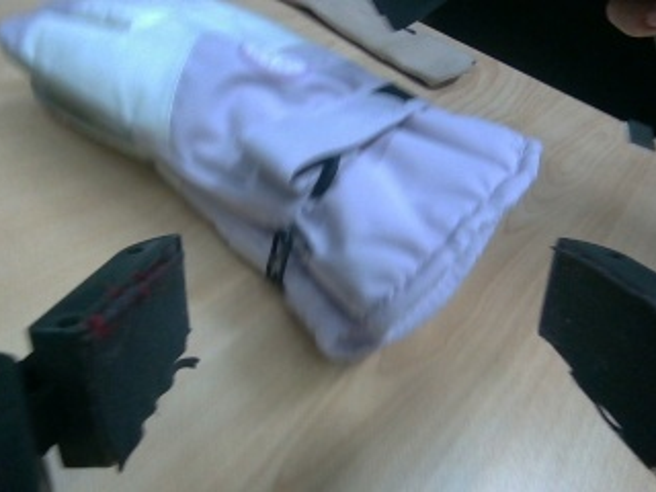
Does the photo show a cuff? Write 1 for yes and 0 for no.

1

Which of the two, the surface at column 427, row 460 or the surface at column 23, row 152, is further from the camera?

surface at column 23, row 152

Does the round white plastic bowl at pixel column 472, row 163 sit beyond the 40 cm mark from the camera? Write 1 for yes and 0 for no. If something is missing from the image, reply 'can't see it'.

can't see it

